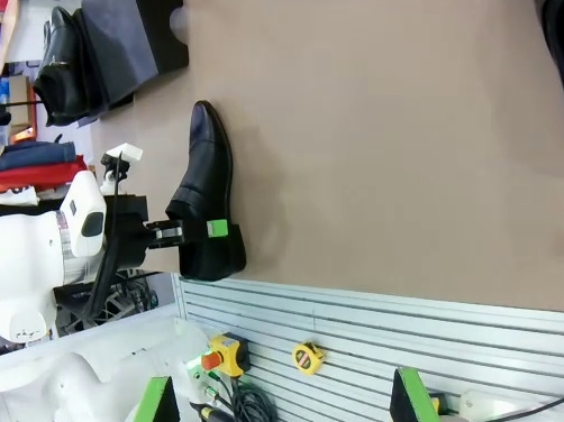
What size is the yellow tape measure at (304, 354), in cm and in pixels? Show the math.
Real span ≈ 5.9 cm
Opposite edges: (296, 346), (318, 367)
Span in the image = √((318 − 296)² + (367 − 346)²) = 30 px
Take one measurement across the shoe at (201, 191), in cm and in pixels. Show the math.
Real span ≈ 8.5 cm
Opposite edges: (174, 195), (231, 187)
Span in the image = √((231 − 174)² + (195 − 187)²) = 58 px
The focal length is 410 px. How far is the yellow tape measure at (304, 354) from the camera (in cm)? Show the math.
Depth = focal length × real span ÷ span in the image = 410 × 5.9 ÷ 30 = 80.6 cm
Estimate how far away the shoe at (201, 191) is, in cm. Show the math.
Depth = focal length × real span ÷ span in the image = 410 × 8.5 ÷ 58 = 60.1 cm
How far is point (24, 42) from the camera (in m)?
2.435
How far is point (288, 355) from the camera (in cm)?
83.0
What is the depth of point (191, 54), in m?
0.613
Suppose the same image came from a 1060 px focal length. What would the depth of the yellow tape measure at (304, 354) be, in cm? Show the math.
Depth = focal length × real span ÷ span in the image = 1060 × 5.9 ÷ 30 = 208.5 cm
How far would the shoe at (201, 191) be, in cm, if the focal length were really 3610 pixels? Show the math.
Depth = focal length × real span ÷ span in the image = 3610 × 8.5 ÷ 58 = 529.1 cm
